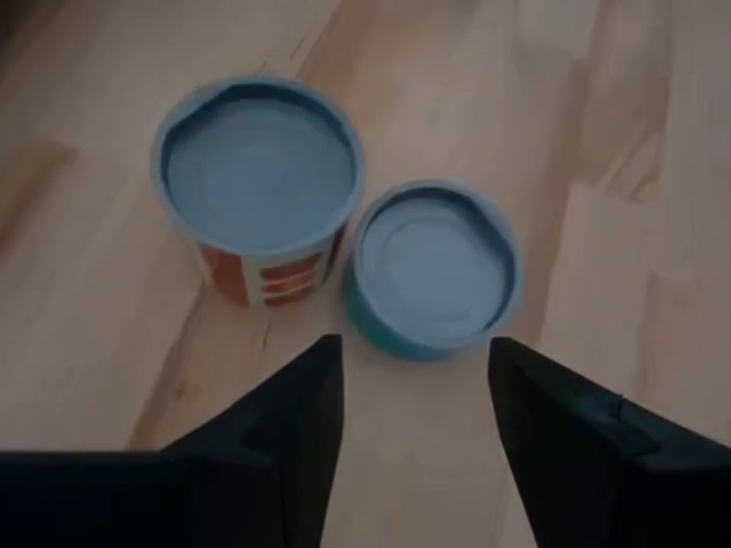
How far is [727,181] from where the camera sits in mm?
259

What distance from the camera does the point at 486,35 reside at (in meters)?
0.266

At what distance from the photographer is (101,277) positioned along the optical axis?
0.192 m

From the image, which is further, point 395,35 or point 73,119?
point 395,35

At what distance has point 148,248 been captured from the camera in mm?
199

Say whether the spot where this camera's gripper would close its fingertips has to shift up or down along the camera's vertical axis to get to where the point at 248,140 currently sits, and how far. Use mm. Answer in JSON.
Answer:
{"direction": "up", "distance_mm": 64}

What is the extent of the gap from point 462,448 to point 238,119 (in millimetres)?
147

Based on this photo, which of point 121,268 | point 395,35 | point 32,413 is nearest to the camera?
point 32,413

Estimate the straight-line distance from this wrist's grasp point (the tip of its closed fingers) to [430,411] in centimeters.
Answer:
9.4

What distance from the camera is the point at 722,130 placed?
0.271m

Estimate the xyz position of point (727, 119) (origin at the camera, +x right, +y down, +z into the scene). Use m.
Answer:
(0.207, -0.089, 0.274)

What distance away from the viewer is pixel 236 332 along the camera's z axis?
0.636ft

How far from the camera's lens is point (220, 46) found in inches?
9.30

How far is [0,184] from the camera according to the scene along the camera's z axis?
19.8cm

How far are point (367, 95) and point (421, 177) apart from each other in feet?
0.163

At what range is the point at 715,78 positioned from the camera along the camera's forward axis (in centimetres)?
28.4

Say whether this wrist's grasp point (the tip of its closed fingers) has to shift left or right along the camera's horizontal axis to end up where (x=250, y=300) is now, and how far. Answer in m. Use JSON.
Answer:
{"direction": "left", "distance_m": 0.057}

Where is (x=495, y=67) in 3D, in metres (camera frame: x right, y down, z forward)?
(0.069, -0.109, 0.260)

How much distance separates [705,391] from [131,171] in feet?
0.885

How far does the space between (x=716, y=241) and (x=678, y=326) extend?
57mm

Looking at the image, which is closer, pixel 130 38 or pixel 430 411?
pixel 430 411

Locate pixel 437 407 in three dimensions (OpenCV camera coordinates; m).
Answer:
(0.029, 0.053, 0.197)

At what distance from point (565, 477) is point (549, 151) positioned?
20.7 cm

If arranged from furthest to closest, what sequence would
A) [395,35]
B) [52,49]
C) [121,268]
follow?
1. [395,35]
2. [52,49]
3. [121,268]

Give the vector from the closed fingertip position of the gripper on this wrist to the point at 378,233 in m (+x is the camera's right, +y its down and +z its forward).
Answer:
(-0.009, -0.035, 0.079)
